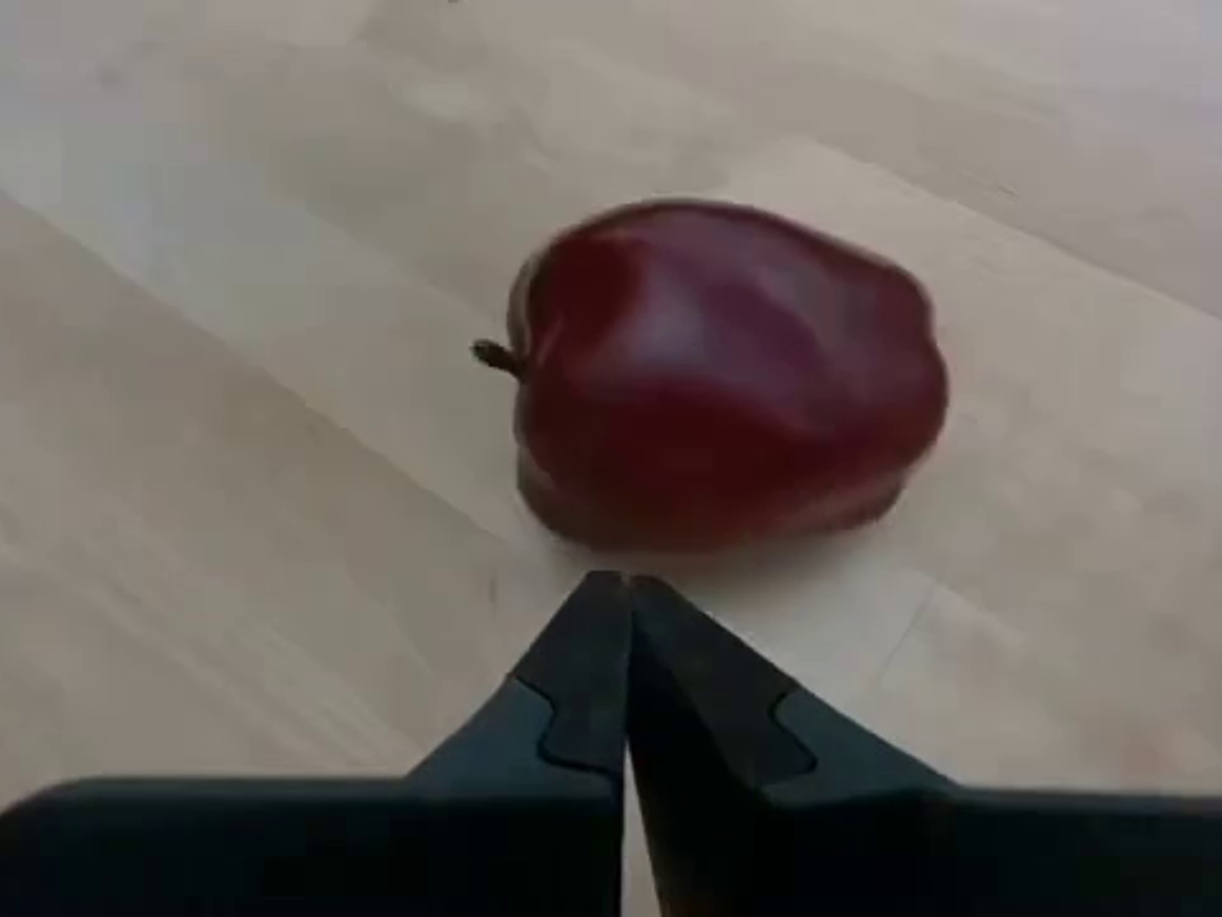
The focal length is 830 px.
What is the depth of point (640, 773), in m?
0.092
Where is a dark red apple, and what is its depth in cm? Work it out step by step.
Pixel: (721, 357)
Edge pixels: (518, 401), (930, 335)
Size in pixels = √((930 - 518)² + (401 - 335)²) = 417 px
Physical size ≈ 8.2 cm
Distance = focal length · physical size / size in pixels = 830 · 8.2 / 417 = 16.3 cm
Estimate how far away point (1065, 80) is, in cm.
23.0
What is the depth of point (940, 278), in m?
0.211
